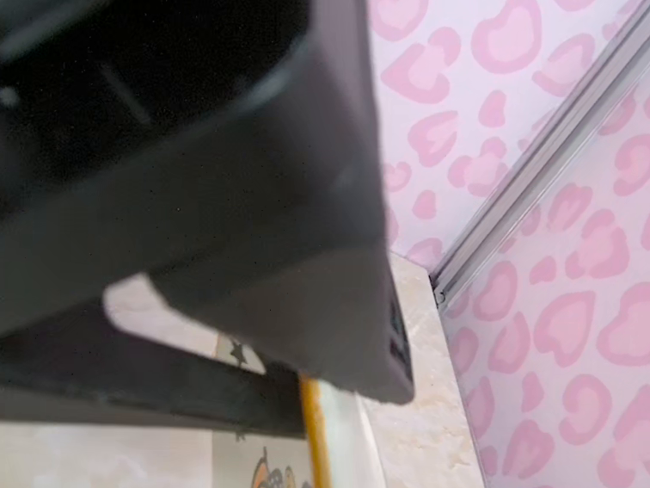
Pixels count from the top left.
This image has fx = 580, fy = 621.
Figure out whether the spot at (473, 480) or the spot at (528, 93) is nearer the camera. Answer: The spot at (473, 480)
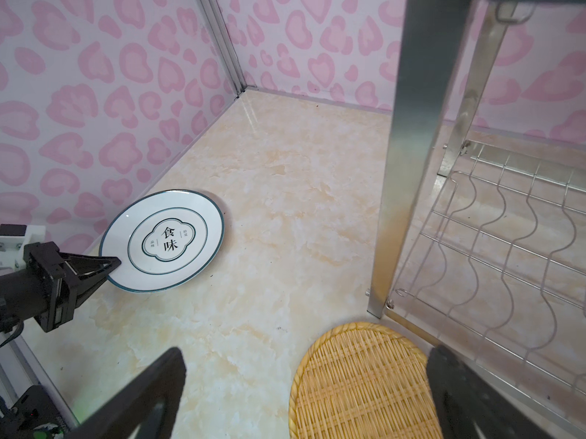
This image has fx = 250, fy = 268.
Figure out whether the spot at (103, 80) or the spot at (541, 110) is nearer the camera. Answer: The spot at (541, 110)
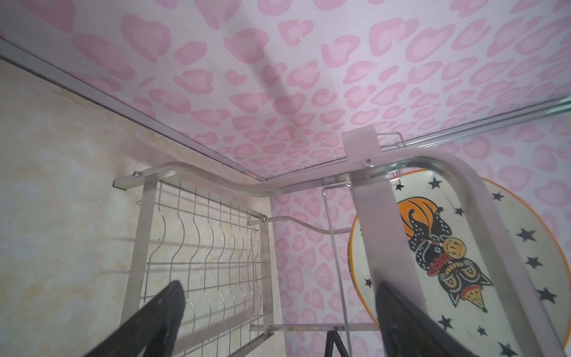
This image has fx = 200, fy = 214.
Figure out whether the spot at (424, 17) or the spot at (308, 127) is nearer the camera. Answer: The spot at (424, 17)
